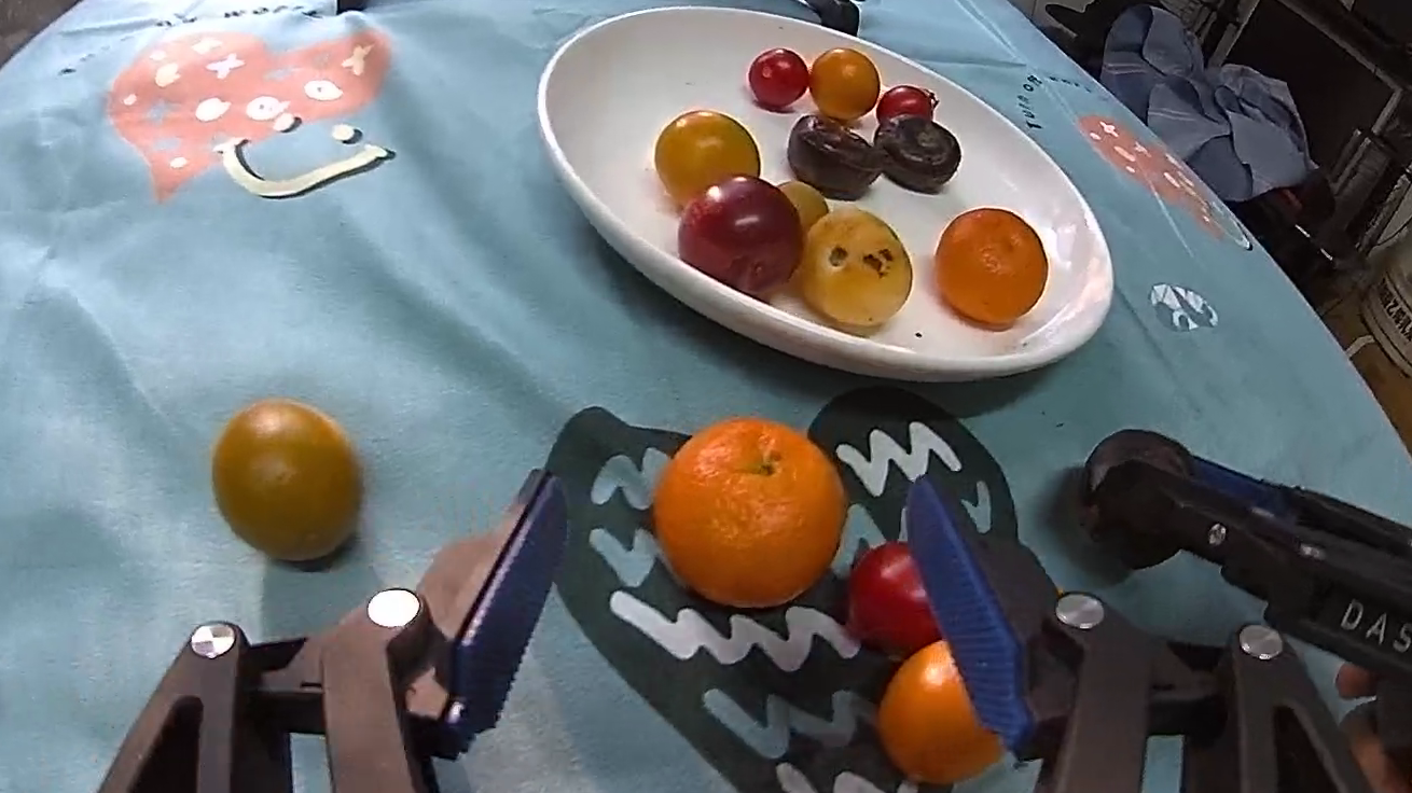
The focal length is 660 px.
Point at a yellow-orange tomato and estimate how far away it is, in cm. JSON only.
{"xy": [845, 80], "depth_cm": 31.7}
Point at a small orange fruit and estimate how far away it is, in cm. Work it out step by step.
Location: (749, 508)
Opposite edges: (654, 493), (841, 533)
Size in the image = √((841 - 654)² + (533 - 493)²) = 191 px
True size ≈ 4.4 cm
Depth = focal length · true size / size in the image = 660 · 4.4 / 191 = 15.2 cm
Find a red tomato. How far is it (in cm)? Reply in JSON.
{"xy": [894, 620], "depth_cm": 14.3}
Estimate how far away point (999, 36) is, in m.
0.542
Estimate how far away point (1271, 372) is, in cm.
28.4
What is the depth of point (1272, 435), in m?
0.247
